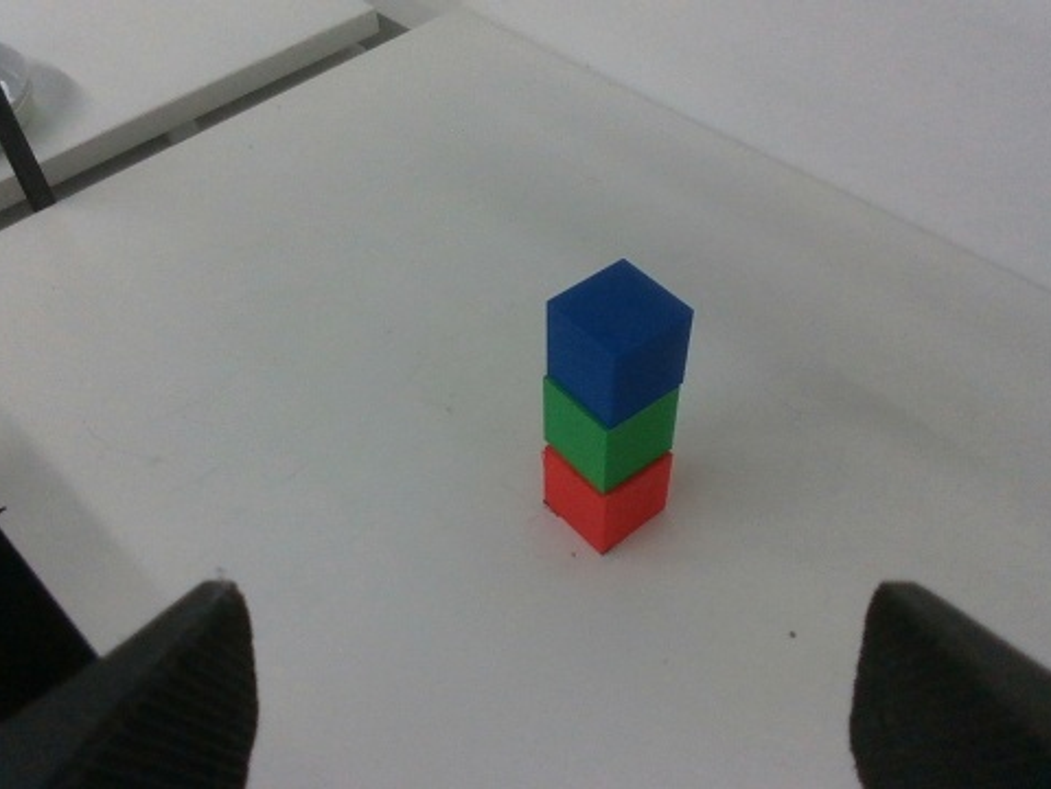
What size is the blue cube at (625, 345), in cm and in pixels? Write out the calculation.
Actual size ≈ 7.1 cm
Endpoints: (565, 291), (672, 388)
Apparent size = √((672 - 565)² + (388 - 291)²) = 144 px
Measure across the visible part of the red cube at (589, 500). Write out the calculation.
Actual size ≈ 6.6 cm
Endpoints: (546, 499), (664, 504)
Apparent size = √((664 - 546)² + (504 - 499)²) = 118 px
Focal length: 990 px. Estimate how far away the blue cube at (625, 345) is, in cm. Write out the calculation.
Depth = focal length × actual size / apparent size = 990 × 7.1 / 144 = 48.8 cm
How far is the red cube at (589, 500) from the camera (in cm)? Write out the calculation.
Depth = focal length × actual size / apparent size = 990 × 6.6 / 118 = 55.4 cm
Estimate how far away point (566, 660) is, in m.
0.511
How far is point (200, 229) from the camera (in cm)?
75.1
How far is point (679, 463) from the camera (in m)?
0.591
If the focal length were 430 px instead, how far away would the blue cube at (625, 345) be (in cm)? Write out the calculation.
Depth = focal length × actual size / apparent size = 430 × 7.1 / 144 = 21.2 cm
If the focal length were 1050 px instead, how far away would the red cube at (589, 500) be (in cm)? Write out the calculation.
Depth = focal length × actual size / apparent size = 1050 × 6.6 / 118 = 58.7 cm
